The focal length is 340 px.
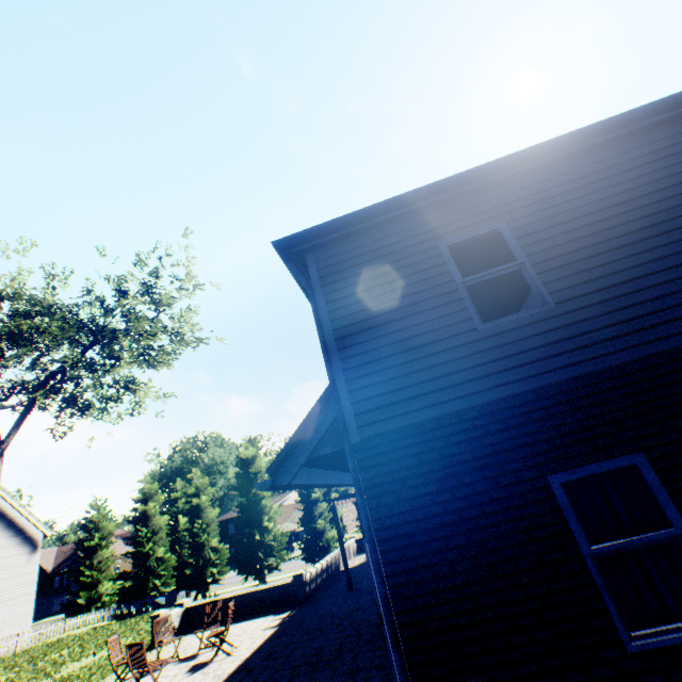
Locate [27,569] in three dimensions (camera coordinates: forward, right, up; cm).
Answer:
(2239, -2061, -1501)

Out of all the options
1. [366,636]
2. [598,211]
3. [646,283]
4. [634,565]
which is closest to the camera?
[634,565]

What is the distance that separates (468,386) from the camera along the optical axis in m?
4.45

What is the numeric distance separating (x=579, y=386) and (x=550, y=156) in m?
3.63

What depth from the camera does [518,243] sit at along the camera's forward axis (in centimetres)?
505

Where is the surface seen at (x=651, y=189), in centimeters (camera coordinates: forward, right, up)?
(489, 445, 218)

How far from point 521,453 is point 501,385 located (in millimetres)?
837

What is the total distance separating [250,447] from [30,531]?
614 inches

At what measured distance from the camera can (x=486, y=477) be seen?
13.2ft

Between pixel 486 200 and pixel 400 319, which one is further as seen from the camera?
pixel 486 200

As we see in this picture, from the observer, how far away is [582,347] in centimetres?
430

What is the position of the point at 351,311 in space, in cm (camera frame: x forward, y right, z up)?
(527, 16, 45)

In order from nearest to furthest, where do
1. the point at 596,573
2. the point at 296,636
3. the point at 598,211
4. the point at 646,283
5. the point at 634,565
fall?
the point at 596,573 < the point at 634,565 < the point at 646,283 < the point at 598,211 < the point at 296,636

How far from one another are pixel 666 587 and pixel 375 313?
4.46 meters

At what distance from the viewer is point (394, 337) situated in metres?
4.94

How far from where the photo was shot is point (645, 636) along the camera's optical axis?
10.7ft

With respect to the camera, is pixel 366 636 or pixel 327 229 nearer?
pixel 327 229

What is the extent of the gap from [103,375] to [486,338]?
63.0 feet

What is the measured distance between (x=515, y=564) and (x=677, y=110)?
22.2 ft

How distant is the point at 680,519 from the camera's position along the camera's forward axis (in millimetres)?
3471

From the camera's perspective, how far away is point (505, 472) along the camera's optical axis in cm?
399

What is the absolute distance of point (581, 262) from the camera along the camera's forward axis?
472 centimetres

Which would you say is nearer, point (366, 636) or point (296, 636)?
point (366, 636)
